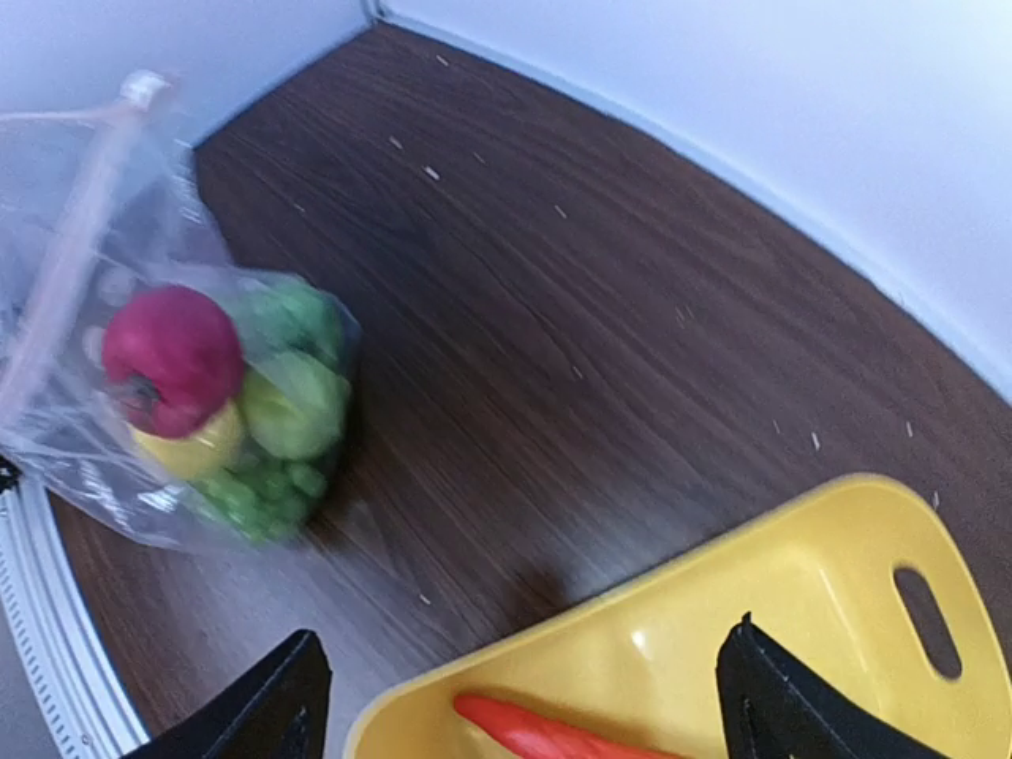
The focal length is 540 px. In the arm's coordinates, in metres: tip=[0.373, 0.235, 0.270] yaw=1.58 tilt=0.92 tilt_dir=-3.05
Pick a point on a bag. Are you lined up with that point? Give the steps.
Bag: at (177, 380)
Going straight down, the gripper lands at: (562, 650)
Error right in the image ≈ -0.157 m
Error up in the image ≈ 0.102 m
Image right, in the arm's axes = (cos(yaw), sin(yaw)) = (cos(1.58), sin(1.58)) = (-0.009, 1.000)
Image up, in the arm's axes = (-sin(yaw), cos(yaw)) = (-1.000, -0.009)
Move = error right × image right + error up × image up = -0.157 × (-0.009, 1.000) + 0.102 × (-1.000, -0.009) = (-0.101, -0.158) m
New position = tip + move = (0.373, 0.235) + (-0.101, -0.158) = (0.272, 0.077) m
Distance to move = √((-0.101)² + (-0.158)²) = 0.188 m
Lined up (within 0.02 m)? 0.188 ≥ 0.02, so no
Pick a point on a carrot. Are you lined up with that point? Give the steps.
Carrot: at (522, 731)
Going straight down, the gripper lands at: (562, 650)
Error right in the image ≈ -0.023 m
Error up in the image ≈ -0.050 m
Image right, in the arm's axes = (cos(yaw), sin(yaw)) = (cos(1.58), sin(1.58)) = (-0.009, 1.000)
Image up, in the arm's axes = (-sin(yaw), cos(yaw)) = (-1.000, -0.009)
Move = error right × image right + error up × image up = -0.023 × (-0.009, 1.000) + (-0.050) × (-1.000, -0.009) = (0.050, -0.023) m
New position = tip + move = (0.373, 0.235) + (0.050, -0.023) = (0.423, 0.212) m
Distance to move = √(0.050² + (-0.023)²) = 0.055 m
Lined up (within 0.02 m)? 0.055 ≥ 0.02, so no
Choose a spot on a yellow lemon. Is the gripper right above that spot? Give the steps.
Yellow lemon: at (195, 457)
Going straight down, the gripper lands at: (562, 650)
Error right in the image ≈ -0.186 m
Error up in the image ≈ 0.088 m
Image right, in the arm's axes = (cos(yaw), sin(yaw)) = (cos(1.58), sin(1.58)) = (-0.009, 1.000)
Image up, in the arm's axes = (-sin(yaw), cos(yaw)) = (-1.000, -0.009)
Move = error right × image right + error up × image up = -0.186 × (-0.009, 1.000) + 0.088 × (-1.000, -0.009) = (-0.086, -0.187) m
New position = tip + move = (0.373, 0.235) + (-0.086, -0.187) = (0.287, 0.048) m
Distance to move = √((-0.086)² + (-0.187)²) = 0.206 m
Lined up (within 0.02 m)? 0.206 ≥ 0.02, so no
